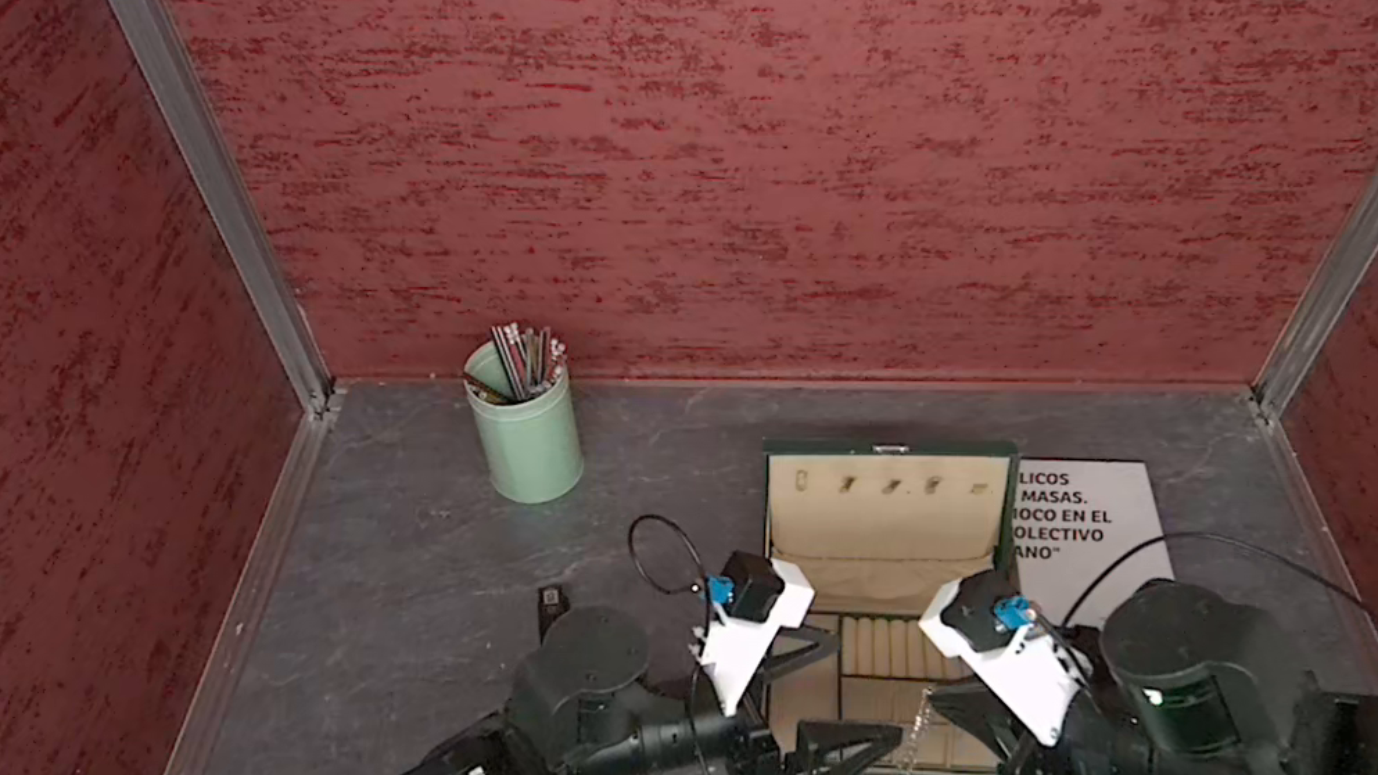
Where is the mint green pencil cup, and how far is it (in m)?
(533, 447), 1.057 m
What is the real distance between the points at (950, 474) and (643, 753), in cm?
44.9
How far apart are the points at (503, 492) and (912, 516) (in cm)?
46.7
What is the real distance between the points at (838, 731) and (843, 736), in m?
0.005
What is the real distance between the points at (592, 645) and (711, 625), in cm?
7.7
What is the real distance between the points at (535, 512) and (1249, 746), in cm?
82.6
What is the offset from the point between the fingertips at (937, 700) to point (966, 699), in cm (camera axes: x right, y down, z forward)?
0.9, -1.0, -4.2
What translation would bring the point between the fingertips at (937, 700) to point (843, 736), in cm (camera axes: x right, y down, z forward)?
-6.2, 1.3, -3.8
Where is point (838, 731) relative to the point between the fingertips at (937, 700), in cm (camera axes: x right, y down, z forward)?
-6.5, 1.0, -3.6
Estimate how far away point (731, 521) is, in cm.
110.1
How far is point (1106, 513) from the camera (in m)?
1.058
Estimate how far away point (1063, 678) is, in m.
0.509
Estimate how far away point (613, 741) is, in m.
0.560
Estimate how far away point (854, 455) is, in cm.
88.9
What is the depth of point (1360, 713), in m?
0.449
